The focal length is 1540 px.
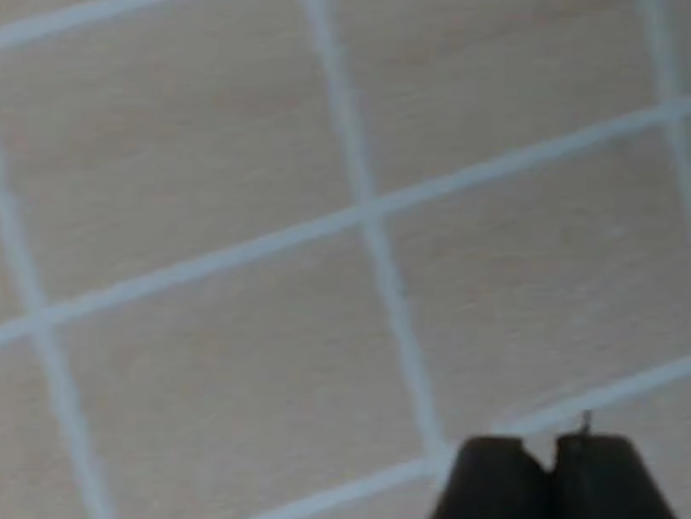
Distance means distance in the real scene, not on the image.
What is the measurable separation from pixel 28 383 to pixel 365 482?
0.051 m

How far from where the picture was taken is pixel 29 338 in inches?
8.82

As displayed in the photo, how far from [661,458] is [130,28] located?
0.336ft

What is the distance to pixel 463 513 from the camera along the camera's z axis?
0.102m

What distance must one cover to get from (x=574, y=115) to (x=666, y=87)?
0.015 metres

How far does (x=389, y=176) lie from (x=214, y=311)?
3.2cm

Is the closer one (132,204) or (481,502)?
(481,502)

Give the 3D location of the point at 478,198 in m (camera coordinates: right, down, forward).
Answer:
(0.020, -0.009, 0.227)

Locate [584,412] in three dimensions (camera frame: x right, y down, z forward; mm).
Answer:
(36, 23, 234)

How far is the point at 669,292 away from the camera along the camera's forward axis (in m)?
0.232

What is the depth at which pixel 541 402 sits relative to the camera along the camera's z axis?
233 mm

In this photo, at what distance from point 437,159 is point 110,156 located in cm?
4.7

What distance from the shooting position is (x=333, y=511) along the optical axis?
232 mm

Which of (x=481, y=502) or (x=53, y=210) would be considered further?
(x=53, y=210)

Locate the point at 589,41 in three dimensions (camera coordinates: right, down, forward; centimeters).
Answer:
(3.6, -3.2, 22.5)

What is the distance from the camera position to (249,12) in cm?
22.0

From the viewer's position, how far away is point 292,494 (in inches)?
9.11

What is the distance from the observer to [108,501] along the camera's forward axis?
0.229 metres

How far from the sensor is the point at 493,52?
0.224 m

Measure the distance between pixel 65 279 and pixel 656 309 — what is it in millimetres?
87
